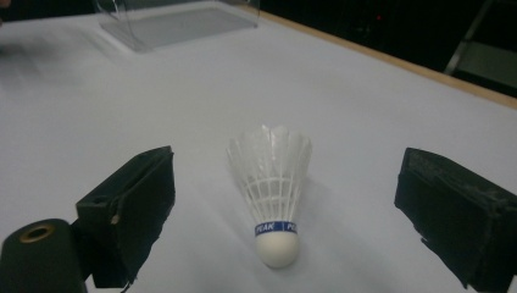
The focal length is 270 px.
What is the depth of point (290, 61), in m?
0.405
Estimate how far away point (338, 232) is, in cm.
18.4
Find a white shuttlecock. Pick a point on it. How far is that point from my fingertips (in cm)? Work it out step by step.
Where the fingertips would meet: pixel (279, 161), depth ≈ 11.2 cm
White shuttlecock: pixel (270, 151), depth ≈ 16.6 cm
Forward = object depth - fingertip depth = 16.6 - 11.2 = 5.4 cm
Right of the fingertips ≈ -0.1 cm
Down from the fingertips ≈ -0.3 cm
Distance = sqrt(forward^2 + right^2 + down^2) = sqrt(5.4^2 + (-0.1)^2 + (-0.3)^2) = 5.4 cm
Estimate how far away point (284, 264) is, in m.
0.150
